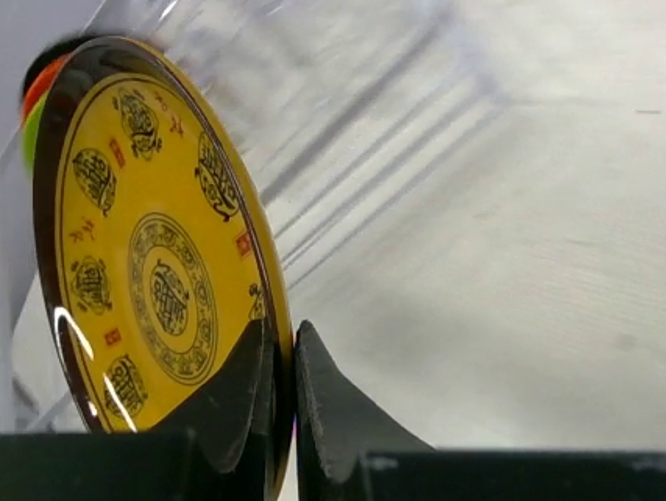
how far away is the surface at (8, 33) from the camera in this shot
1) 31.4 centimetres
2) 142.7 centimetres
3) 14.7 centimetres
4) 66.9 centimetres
4) 66.9 centimetres
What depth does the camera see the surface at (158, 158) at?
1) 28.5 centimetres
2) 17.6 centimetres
2) 17.6 centimetres
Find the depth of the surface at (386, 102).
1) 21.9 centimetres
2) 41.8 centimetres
2) 41.8 centimetres
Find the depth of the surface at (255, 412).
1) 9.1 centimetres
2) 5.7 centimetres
1) 9.1 centimetres
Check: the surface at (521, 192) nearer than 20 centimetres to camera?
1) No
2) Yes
1) No
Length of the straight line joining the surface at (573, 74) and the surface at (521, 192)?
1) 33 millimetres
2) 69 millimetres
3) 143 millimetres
2) 69 millimetres
